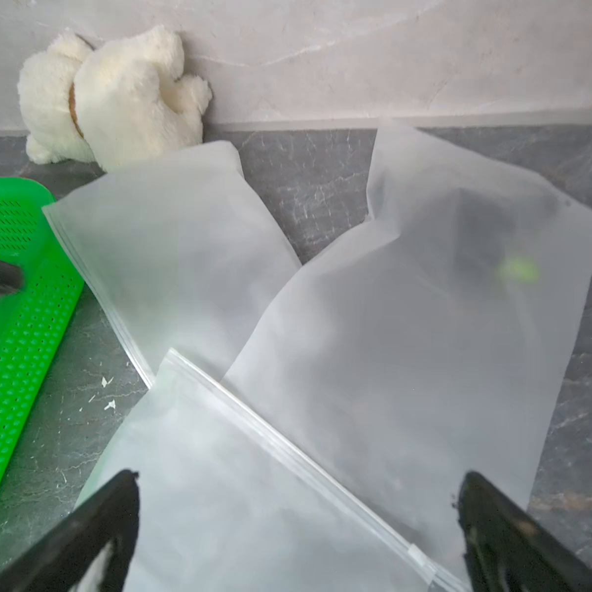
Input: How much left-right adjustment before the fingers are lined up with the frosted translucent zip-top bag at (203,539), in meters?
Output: left by 0.078 meters
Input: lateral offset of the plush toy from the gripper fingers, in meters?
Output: left by 0.195 meters
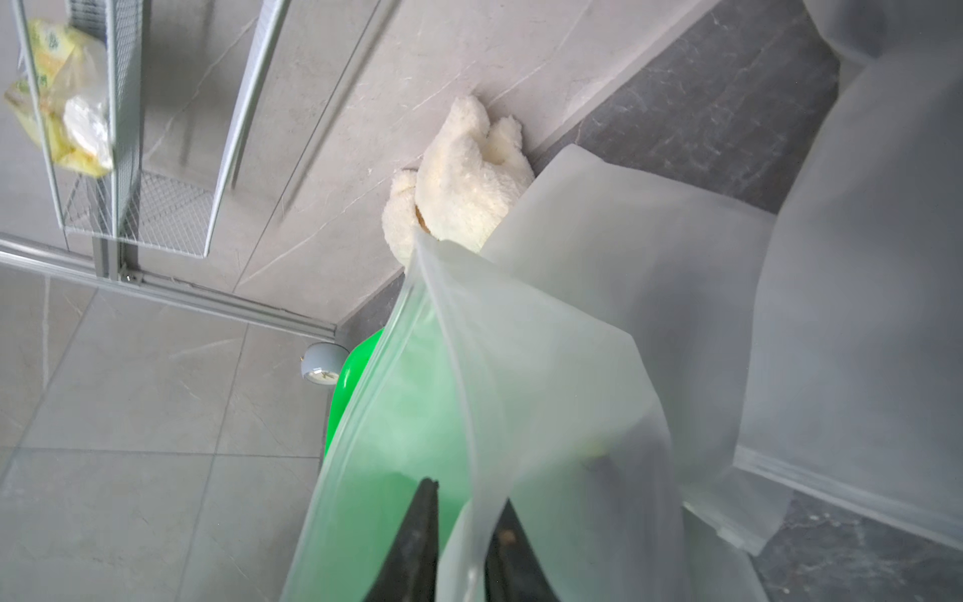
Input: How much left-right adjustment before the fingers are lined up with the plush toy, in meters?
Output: right by 0.006 meters
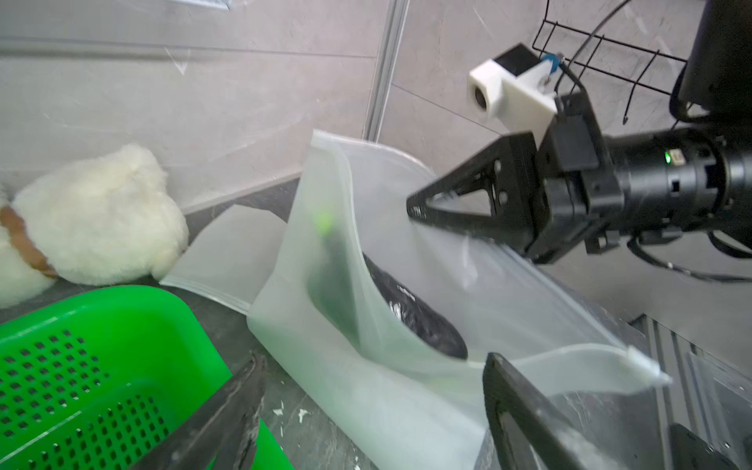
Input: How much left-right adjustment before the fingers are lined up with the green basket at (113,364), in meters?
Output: left by 0.249 meters
